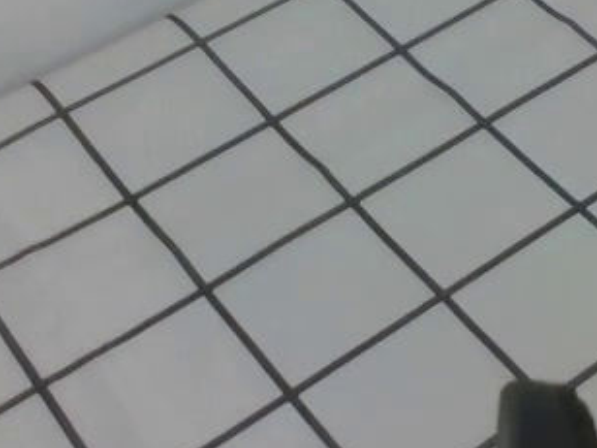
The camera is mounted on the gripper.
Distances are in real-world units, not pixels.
The distance of point 520,35 from point 353,173 is about 7.6 cm.
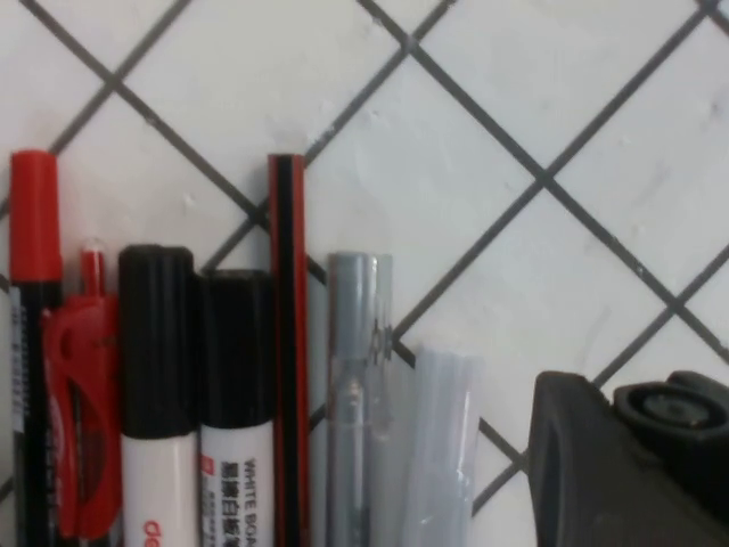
The distance of point 682,161 from point 603,189 is about 1.7 cm.
